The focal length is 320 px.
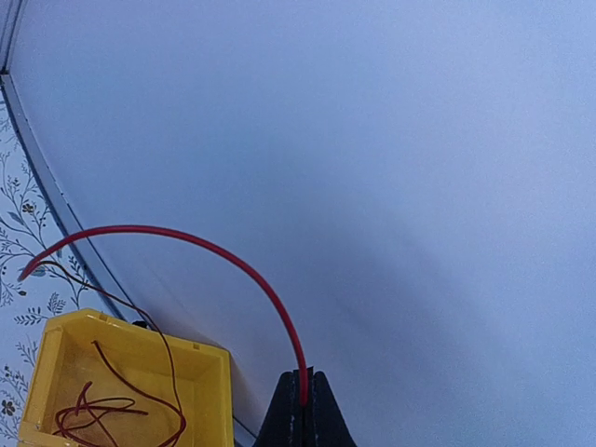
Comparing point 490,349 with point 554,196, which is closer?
point 554,196

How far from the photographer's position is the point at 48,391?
0.576ft

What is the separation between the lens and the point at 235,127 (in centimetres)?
22.0

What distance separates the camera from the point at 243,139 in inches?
8.64

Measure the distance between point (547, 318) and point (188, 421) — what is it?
12.98 inches

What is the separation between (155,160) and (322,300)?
190 millimetres

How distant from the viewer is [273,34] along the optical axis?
0.188 m

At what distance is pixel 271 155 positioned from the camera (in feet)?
0.701

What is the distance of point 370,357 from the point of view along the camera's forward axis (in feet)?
0.729

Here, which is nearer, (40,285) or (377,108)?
(377,108)

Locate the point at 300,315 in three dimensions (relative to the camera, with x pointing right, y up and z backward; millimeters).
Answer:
(1, -73, -239)

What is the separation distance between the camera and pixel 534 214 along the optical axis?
150 mm

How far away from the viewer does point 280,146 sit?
0.209m

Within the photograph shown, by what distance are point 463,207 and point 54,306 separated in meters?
0.380

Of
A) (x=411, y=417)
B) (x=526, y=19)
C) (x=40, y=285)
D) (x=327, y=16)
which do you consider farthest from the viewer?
(x=40, y=285)

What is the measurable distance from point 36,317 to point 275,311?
252mm

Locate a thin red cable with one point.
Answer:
(178, 234)

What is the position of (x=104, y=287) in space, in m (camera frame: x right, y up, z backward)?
(-0.231, -0.078, -0.323)
